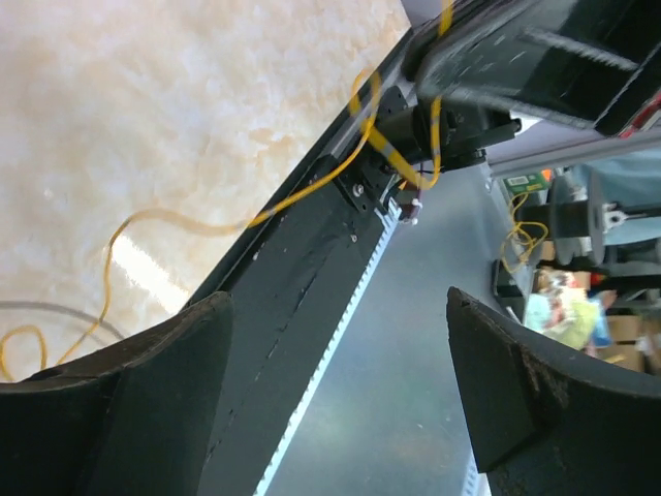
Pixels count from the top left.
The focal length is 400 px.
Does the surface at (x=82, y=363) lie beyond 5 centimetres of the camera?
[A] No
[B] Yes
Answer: B
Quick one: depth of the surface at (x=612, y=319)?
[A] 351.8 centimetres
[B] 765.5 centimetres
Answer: A
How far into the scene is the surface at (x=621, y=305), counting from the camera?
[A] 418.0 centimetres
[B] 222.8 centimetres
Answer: A
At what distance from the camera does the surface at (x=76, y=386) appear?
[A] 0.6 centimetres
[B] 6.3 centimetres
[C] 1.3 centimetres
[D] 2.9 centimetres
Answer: B
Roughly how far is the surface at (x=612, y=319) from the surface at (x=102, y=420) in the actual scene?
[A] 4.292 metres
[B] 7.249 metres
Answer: A
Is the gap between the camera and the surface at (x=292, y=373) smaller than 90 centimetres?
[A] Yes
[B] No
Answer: A
